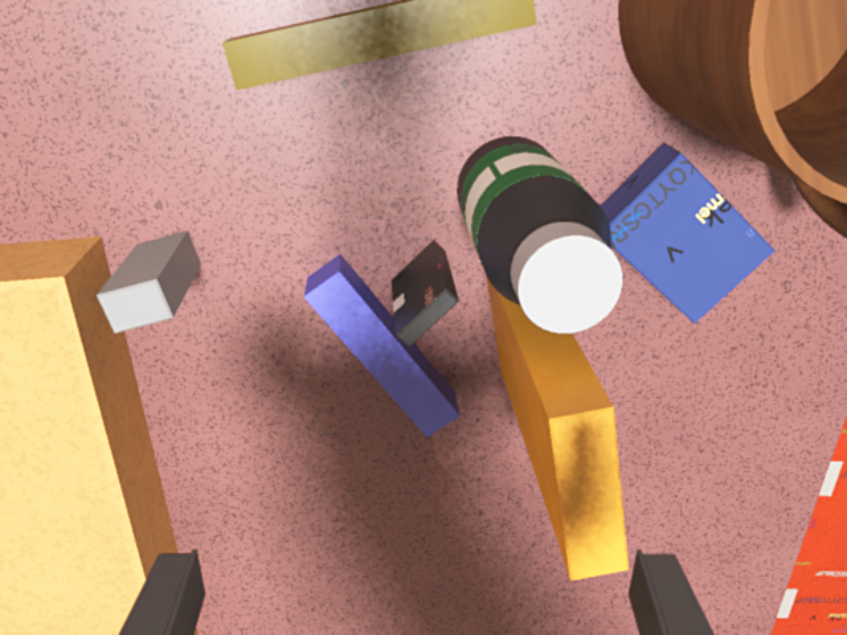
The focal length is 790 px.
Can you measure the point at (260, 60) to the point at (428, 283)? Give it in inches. 3.9
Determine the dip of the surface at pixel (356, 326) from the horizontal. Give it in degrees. 0
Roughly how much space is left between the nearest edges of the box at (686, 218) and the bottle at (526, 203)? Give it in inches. 0.6
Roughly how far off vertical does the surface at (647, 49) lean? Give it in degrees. 0
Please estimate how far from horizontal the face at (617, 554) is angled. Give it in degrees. 0
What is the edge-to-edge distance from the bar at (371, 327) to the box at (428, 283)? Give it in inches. 0.4
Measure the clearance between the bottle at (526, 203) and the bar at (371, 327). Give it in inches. 2.0
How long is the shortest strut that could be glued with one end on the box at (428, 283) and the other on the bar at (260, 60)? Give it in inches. 3.0
